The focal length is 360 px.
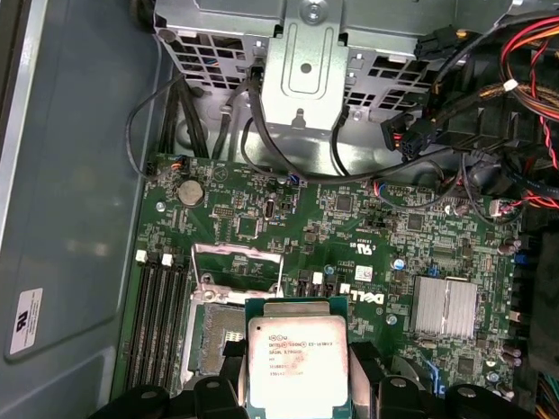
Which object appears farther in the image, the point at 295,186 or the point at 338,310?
the point at 295,186

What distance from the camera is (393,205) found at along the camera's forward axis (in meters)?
0.285

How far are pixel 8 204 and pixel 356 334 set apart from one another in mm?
240

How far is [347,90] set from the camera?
273 mm

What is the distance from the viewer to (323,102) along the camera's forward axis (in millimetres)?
211

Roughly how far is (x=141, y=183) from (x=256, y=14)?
15.5cm

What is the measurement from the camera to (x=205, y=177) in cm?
29.0

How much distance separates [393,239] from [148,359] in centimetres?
21.6

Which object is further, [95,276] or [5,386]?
[95,276]

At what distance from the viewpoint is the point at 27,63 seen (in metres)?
0.146

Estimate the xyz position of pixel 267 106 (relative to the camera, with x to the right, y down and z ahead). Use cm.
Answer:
(-0.7, -6.1, 21.0)

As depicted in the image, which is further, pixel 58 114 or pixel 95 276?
pixel 95 276

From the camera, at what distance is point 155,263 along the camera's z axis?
0.278 meters

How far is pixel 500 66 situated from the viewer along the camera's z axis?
0.652 feet

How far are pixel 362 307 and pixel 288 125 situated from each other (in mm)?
156

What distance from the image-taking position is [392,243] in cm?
28.4

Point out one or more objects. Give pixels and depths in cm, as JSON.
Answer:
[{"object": "white sticker", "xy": [25, 321], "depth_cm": 17.3}, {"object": "green motherboard", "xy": [348, 221], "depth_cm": 28.6}, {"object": "cpu cover", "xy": [238, 250], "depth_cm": 28.4}, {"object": "finned heatsink", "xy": [446, 306], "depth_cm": 27.1}]

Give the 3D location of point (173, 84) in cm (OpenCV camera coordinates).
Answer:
(-9.2, -10.8, 30.7)
